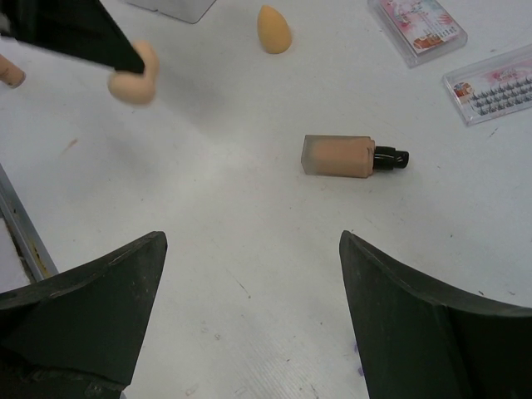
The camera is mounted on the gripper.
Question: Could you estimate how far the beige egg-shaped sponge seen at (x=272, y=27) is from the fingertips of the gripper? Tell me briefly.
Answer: approx 13.6 inches

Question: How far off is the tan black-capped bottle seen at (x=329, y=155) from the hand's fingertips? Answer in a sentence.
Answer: That's about 7.5 inches.

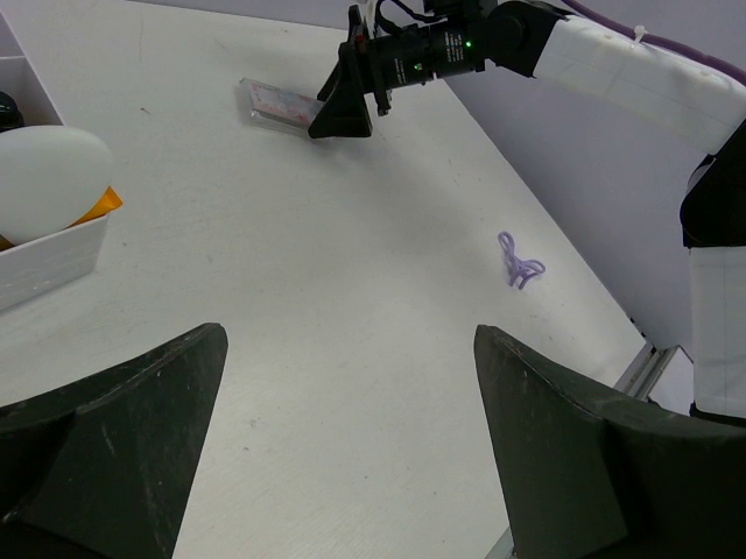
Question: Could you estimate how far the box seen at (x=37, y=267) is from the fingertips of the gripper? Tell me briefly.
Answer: approx 9.8 inches

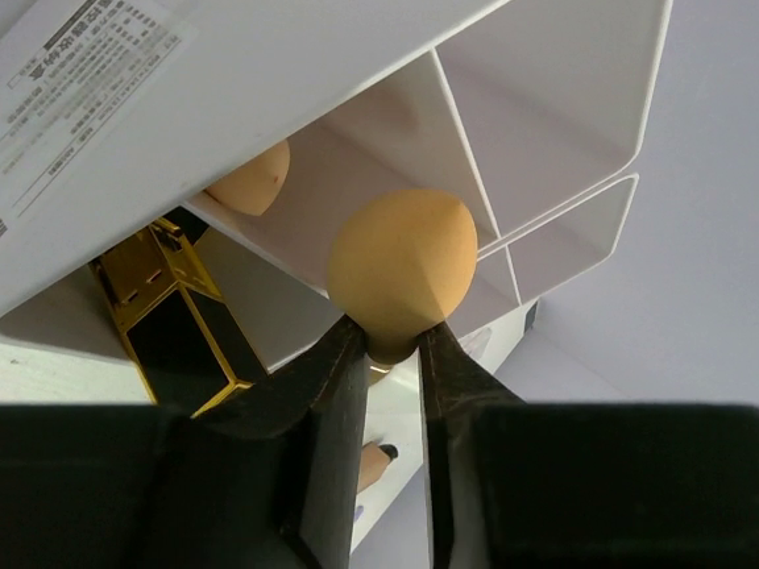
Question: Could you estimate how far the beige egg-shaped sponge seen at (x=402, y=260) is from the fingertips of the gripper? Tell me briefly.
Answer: approx 1.5 inches

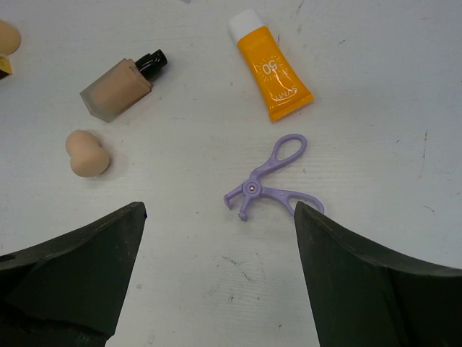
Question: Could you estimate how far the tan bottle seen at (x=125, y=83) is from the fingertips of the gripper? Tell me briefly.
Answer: approx 8.3 inches

